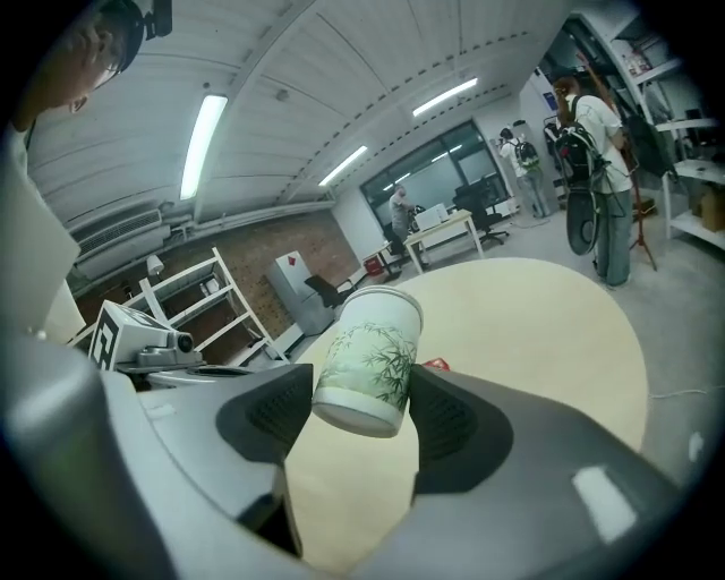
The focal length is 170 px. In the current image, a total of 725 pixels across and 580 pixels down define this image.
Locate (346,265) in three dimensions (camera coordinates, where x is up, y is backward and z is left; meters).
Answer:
(0.585, -5.176, 0.483)

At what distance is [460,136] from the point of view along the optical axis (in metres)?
3.216

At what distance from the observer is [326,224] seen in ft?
16.449

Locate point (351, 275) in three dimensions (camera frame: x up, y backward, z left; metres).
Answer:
(0.276, -5.217, 0.313)

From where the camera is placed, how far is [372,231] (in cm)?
522.3

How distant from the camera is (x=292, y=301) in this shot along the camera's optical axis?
300.1 centimetres

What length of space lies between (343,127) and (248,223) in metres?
2.491

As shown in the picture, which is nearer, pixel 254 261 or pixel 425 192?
pixel 254 261

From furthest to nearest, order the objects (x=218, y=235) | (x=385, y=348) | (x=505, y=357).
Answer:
(x=218, y=235), (x=505, y=357), (x=385, y=348)

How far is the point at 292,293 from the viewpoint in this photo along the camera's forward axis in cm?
288.9

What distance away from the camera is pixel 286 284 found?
112.84 inches

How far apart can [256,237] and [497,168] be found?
19.326 feet

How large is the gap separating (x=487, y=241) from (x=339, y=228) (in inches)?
167.02

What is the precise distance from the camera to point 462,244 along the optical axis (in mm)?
3469

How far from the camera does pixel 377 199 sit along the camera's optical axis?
4967mm

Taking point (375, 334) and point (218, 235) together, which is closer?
point (375, 334)

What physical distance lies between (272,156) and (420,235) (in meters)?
2.579

